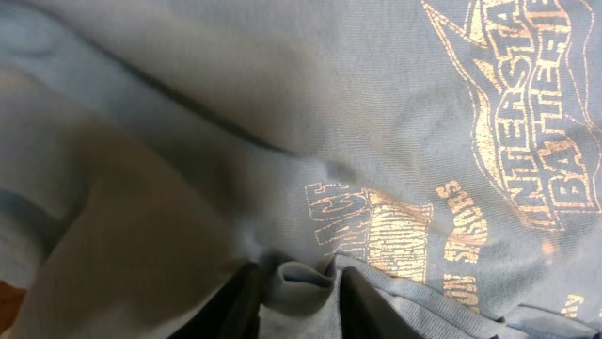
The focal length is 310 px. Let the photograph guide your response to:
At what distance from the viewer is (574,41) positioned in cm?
11.7

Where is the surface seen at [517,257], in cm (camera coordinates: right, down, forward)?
(9.0, 3.6, 12.7)

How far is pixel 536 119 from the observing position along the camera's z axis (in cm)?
12.0

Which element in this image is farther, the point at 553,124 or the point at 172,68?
the point at 553,124

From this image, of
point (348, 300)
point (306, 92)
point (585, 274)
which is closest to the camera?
point (348, 300)

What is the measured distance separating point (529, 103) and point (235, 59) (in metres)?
0.113

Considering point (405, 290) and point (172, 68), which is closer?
point (172, 68)

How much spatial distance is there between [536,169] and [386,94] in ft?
0.235

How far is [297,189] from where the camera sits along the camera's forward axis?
108mm

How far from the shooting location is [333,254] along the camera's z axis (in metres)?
0.115

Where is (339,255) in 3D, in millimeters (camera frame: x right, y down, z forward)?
(14, 32, 115)

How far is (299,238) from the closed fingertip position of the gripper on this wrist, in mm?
18

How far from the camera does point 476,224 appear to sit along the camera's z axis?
0.121 metres

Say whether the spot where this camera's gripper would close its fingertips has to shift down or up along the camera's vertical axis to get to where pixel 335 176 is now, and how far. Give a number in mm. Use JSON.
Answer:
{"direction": "up", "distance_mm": 31}

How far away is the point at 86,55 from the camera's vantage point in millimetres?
93

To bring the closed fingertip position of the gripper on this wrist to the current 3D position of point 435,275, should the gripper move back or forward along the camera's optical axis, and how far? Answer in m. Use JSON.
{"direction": "forward", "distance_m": 0.029}

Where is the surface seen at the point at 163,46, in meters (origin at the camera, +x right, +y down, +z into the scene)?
(-0.043, -0.038, 0.094)

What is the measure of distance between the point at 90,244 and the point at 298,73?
0.282ft

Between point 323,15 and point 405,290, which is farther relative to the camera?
point 405,290

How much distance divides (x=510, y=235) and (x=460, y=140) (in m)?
0.046

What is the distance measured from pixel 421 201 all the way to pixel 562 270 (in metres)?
0.077

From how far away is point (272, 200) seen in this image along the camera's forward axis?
10.7 centimetres

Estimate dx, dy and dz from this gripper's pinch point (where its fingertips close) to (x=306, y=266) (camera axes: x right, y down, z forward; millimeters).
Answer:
(2, 1, 17)

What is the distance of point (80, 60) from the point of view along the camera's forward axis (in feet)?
0.304

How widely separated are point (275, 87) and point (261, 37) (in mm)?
16

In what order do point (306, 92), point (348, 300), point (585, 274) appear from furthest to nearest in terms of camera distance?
point (585, 274)
point (306, 92)
point (348, 300)

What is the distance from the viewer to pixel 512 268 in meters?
0.127
